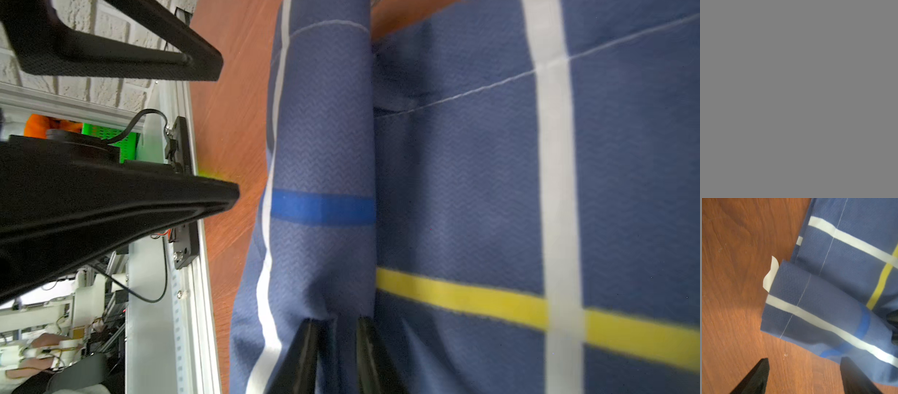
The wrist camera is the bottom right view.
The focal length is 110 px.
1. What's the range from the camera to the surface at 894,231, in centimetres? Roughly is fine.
Close to 11 cm.
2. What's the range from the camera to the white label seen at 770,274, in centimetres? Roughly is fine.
Close to 14 cm.
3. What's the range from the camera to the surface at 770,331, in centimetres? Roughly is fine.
Close to 14 cm.
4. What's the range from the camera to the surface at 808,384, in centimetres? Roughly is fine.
Close to 18 cm.
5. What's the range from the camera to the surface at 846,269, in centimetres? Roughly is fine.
Close to 12 cm.
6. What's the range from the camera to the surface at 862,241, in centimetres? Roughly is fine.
Close to 11 cm.
